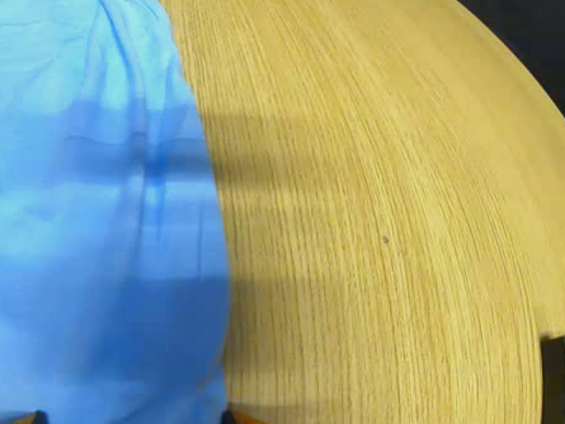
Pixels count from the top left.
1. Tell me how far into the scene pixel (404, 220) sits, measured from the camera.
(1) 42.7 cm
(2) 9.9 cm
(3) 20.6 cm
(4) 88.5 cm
3
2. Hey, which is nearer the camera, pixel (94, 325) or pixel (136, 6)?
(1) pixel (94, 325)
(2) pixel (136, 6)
1
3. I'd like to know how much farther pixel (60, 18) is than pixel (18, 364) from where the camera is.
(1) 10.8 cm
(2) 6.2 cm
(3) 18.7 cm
1
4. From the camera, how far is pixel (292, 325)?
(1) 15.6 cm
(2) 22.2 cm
1
